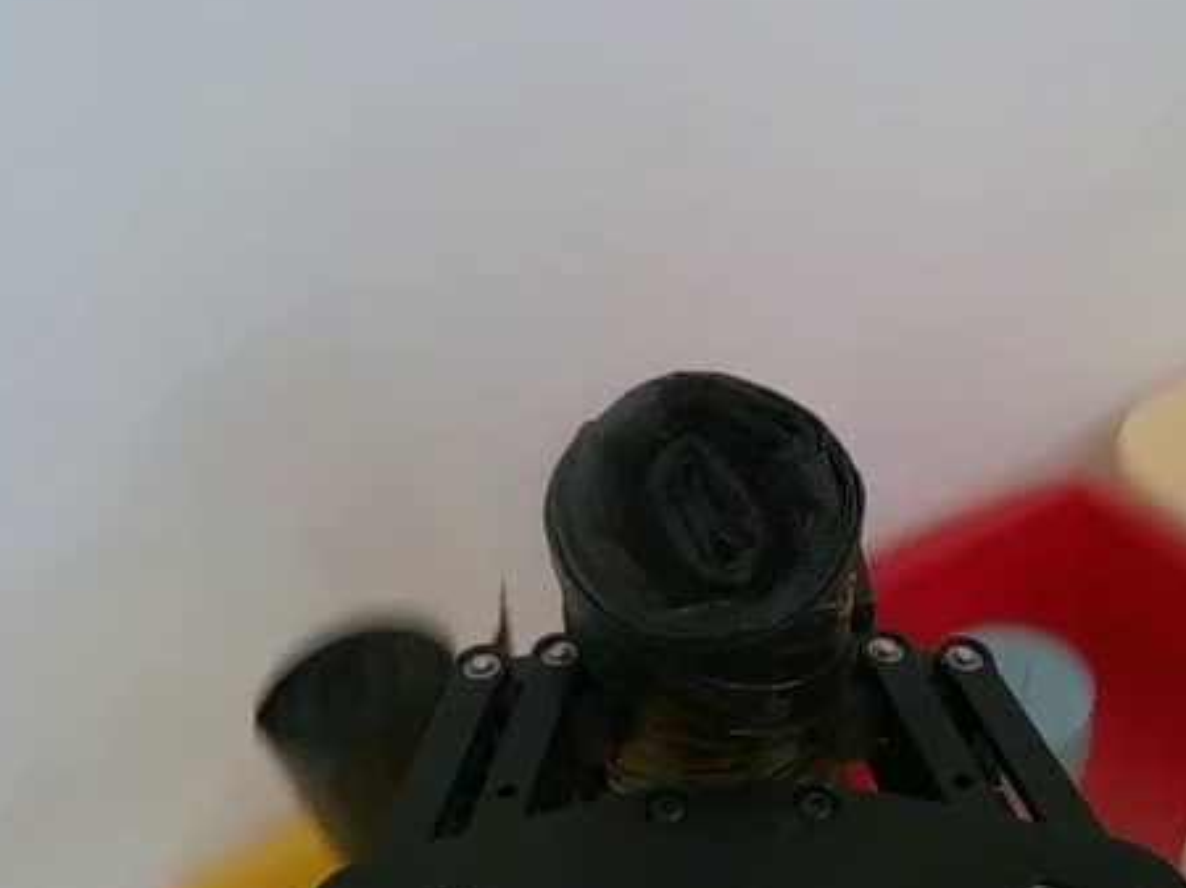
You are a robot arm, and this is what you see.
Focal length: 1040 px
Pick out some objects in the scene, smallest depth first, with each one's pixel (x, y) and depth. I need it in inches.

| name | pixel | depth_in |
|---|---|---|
| black cylindrical object | [343, 718] | 8.7 |
| light blue cylindrical container | [1047, 675] | 12.0 |

